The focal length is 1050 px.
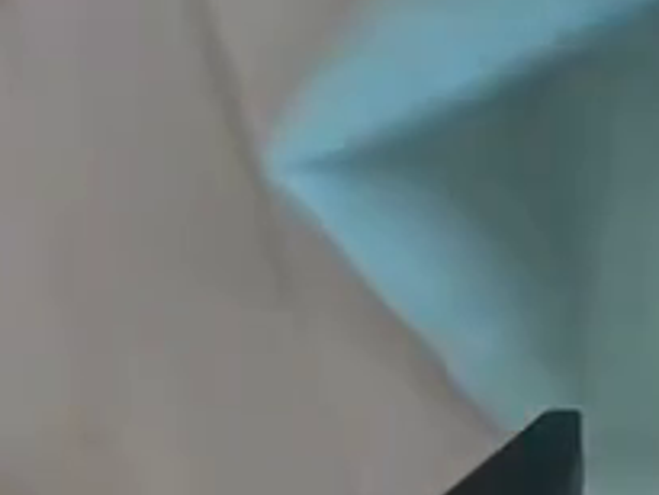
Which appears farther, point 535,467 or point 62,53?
point 62,53

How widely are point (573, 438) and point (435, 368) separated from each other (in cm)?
15.0

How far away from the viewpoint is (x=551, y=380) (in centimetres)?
23.3

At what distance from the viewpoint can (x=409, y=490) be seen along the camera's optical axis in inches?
9.41

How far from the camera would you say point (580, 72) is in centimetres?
24.8

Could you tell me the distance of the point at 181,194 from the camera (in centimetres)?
25.8

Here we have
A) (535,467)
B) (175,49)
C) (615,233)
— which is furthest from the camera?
(175,49)

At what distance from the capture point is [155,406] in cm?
24.8

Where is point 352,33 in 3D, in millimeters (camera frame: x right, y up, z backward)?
(7, 52, -261)

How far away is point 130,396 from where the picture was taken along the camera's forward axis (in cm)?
24.9

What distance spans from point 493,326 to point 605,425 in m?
0.03

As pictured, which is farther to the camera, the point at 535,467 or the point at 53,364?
the point at 53,364

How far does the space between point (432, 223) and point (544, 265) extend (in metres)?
0.03

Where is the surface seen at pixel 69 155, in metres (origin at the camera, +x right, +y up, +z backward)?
(-0.057, 0.021, -0.262)

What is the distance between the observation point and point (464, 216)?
24.1 cm

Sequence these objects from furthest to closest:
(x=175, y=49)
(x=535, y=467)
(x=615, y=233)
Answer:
1. (x=175, y=49)
2. (x=615, y=233)
3. (x=535, y=467)

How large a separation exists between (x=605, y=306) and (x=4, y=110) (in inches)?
5.70

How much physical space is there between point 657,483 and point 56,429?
0.438ft

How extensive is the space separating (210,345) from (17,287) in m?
0.04

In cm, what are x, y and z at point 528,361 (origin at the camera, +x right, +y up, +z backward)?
(4.5, -2.6, -23.5)

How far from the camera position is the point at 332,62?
0.851 ft

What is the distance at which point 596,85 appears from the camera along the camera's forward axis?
247mm
